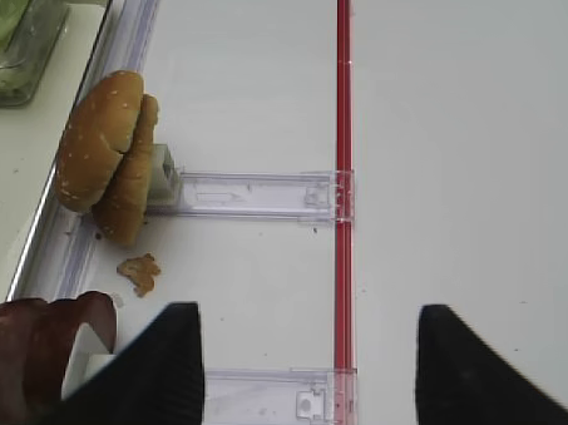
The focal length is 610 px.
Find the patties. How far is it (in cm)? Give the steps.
Location: (138, 272)
Endpoints: (129, 258), (154, 285)
Size in pixels = sqrt((154 - 129)^2 + (285 - 258)^2) = 37 px
Actual size ≈ 2.4 cm
Distance from the camera = focal length * actual size / size in pixels = 610 * 2.4 / 37 = 39.6 cm
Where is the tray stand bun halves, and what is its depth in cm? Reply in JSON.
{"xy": [105, 158], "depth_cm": 31.7}
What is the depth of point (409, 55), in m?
0.481
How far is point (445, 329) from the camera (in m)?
0.104
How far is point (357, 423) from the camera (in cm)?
32.0
